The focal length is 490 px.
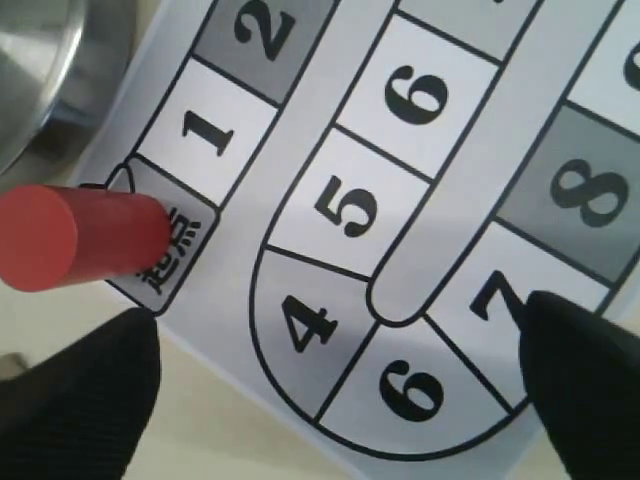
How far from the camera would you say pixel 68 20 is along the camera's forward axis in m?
0.161

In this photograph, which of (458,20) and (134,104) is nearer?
(458,20)

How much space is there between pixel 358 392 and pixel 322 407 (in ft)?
0.051

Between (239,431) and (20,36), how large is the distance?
0.633 feet

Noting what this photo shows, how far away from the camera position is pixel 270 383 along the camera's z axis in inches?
7.67

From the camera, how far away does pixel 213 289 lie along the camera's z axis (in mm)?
200

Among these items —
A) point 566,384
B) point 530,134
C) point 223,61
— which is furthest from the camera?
point 223,61

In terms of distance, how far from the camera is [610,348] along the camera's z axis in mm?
87

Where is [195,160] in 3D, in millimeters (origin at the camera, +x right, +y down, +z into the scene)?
(-50, -25, 201)

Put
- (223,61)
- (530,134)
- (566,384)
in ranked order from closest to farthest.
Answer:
(566,384)
(530,134)
(223,61)

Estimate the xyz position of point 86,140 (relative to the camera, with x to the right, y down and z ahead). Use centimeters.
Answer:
(-9.7, -3.4, 20.7)

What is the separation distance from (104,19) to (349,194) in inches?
4.25

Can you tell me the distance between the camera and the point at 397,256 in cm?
18.4

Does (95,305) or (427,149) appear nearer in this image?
(427,149)

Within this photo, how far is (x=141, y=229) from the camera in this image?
18.5cm

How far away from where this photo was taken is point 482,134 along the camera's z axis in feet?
0.581

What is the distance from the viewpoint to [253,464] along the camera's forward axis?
0.196 meters

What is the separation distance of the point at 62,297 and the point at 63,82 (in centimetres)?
9.8

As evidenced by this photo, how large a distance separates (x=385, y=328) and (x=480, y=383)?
3.8 centimetres

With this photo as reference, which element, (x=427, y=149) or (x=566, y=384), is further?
(x=427, y=149)

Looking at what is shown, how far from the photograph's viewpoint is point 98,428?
3.64 inches

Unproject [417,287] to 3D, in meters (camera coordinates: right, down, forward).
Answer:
(0.036, 0.024, 0.182)
